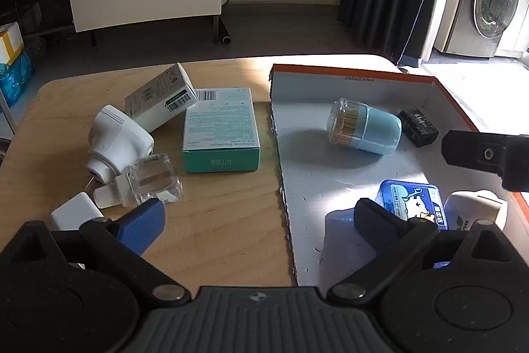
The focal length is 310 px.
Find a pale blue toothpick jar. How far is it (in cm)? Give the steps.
Pixel: (363, 128)
Opposite edges: (358, 150), (369, 106)
Span in the image = sqrt((369 - 358)^2 + (150 - 106)^2) = 45 px
Real span ≈ 4.3 cm
Distance = focal length * real span / span in the image = 310 * 4.3 / 45 = 29.6 cm
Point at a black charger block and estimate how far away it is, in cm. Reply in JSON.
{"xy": [419, 127], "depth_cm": 30.9}
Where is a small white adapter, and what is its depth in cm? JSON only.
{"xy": [76, 212], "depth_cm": 19.8}
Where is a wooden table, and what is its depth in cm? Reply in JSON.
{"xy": [220, 220], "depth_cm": 23.7}
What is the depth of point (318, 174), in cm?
27.8
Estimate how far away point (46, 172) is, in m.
0.25
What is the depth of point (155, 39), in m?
1.31
